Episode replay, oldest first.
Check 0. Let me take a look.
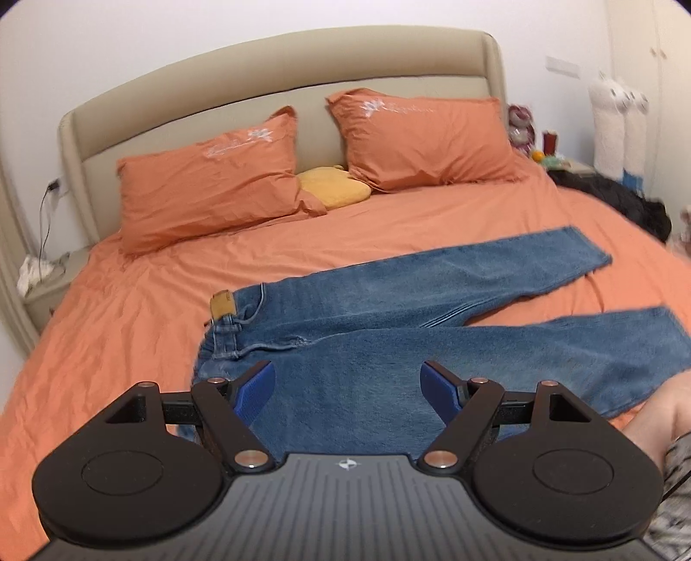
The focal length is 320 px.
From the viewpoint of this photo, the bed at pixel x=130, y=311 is 0.615 metres away.
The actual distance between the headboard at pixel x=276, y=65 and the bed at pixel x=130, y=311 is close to 0.969 metres.
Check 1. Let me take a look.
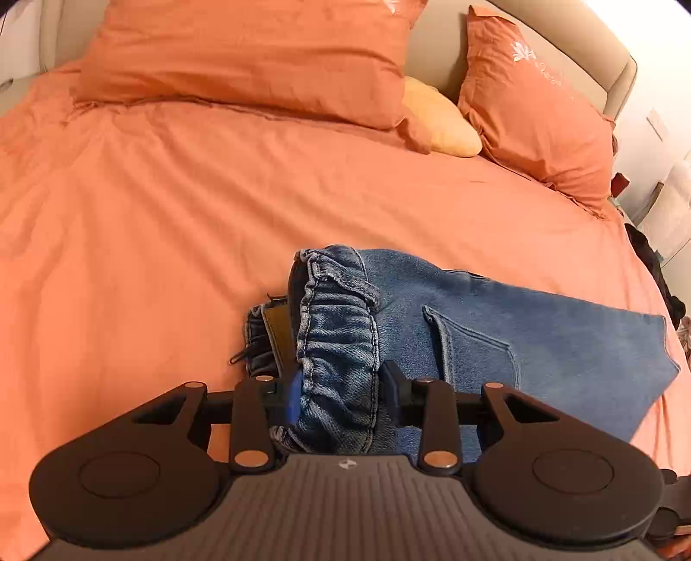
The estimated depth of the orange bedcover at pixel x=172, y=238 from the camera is 0.290 metres.
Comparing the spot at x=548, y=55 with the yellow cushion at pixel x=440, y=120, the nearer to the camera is the yellow cushion at pixel x=440, y=120.
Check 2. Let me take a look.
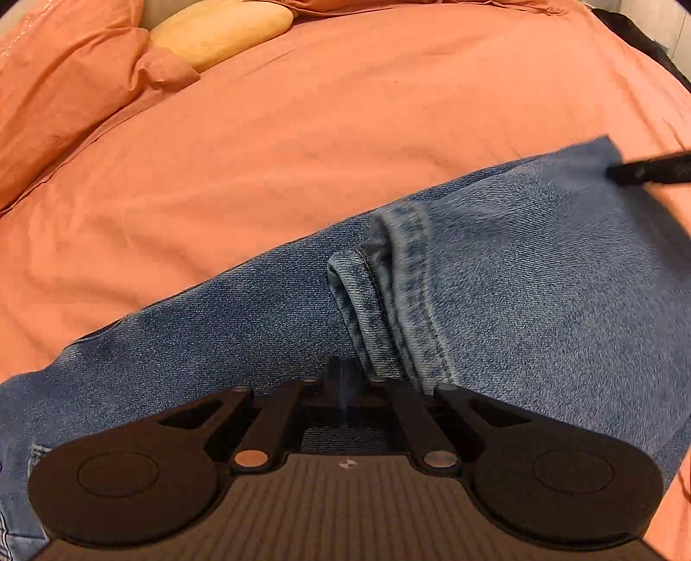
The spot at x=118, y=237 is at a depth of 0.214 metres.
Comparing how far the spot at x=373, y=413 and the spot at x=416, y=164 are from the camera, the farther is the spot at x=416, y=164.
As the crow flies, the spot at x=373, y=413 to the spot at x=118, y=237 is 0.247 metres.
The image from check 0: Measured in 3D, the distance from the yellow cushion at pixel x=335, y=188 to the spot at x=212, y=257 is 0.430 metres.
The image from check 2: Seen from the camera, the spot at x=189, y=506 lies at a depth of 0.042 metres.
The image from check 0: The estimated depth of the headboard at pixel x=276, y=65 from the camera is 0.957 metres.
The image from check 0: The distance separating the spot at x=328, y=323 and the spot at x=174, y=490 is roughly 0.484 metres.
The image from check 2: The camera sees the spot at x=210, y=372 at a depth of 0.141 metres.
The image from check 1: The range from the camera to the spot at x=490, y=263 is 0.438 metres.
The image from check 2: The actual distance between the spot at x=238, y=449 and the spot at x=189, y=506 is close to 0.021 metres.
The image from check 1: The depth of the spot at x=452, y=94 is 0.736 metres.
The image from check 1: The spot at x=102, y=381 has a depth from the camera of 0.188 metres.
